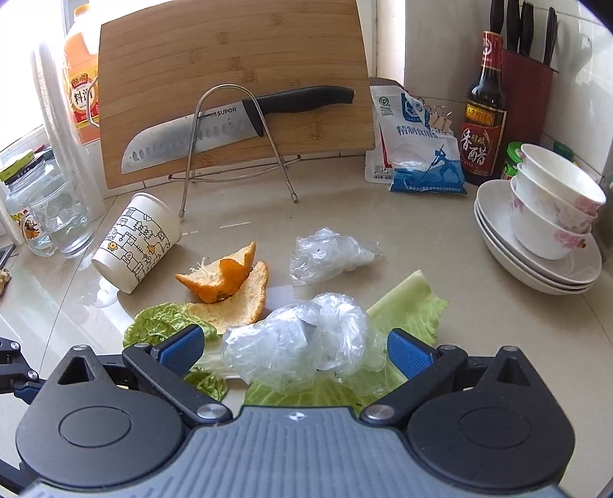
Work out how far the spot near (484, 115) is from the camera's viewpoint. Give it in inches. 12
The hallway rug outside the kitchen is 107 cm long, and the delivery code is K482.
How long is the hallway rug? 107 cm
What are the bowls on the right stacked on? A stack of plates.
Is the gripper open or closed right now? It's open.
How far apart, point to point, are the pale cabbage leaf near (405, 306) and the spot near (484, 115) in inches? 13
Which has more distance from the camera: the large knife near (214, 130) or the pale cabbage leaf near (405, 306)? large knife
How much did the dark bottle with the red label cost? I can't tell its price from a photo.
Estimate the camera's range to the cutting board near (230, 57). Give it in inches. 11
